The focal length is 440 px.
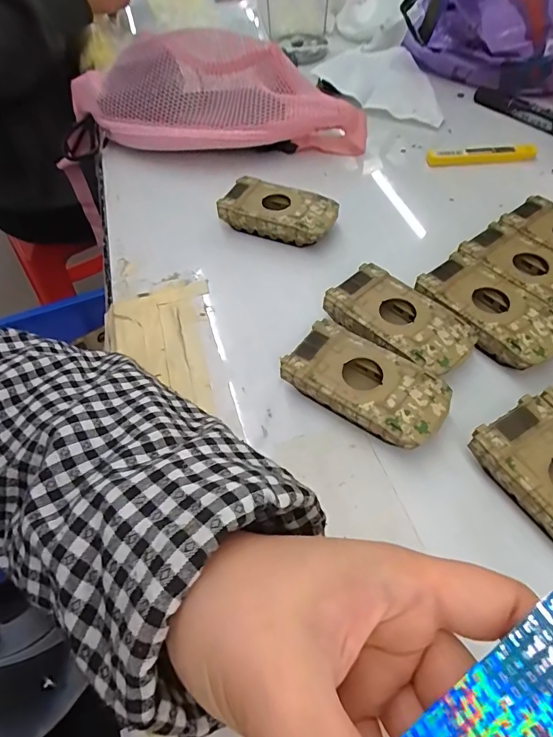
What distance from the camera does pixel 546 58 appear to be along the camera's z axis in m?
0.470

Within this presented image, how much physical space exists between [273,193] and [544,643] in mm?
355

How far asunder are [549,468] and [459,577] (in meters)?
0.128

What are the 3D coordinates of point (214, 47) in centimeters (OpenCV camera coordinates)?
(-6.0, -30.7, 42.4)

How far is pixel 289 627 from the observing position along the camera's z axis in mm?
121

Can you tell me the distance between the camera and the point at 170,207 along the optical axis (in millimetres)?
434

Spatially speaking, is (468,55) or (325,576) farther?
(468,55)

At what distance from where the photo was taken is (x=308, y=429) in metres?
0.277

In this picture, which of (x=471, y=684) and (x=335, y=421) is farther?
(x=335, y=421)

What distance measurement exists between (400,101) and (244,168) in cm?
21.1

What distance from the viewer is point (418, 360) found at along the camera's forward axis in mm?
276

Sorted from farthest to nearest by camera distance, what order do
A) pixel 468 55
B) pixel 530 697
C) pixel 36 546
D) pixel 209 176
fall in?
pixel 468 55
pixel 209 176
pixel 36 546
pixel 530 697

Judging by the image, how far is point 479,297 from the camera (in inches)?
12.40

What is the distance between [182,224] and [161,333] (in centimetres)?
14.6

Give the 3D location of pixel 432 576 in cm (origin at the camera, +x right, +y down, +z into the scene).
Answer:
(4.8, 6.3, 13.6)

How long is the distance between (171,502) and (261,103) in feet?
1.358

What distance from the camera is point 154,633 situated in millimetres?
125

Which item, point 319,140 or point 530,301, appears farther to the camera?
point 319,140

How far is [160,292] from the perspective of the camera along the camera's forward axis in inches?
13.83

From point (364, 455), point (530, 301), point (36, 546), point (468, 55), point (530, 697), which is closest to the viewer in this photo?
point (530, 697)

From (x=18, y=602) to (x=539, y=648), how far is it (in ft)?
0.843

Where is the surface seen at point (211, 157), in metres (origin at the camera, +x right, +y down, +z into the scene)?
(-0.065, -0.212, 0.447)

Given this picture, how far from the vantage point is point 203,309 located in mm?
337
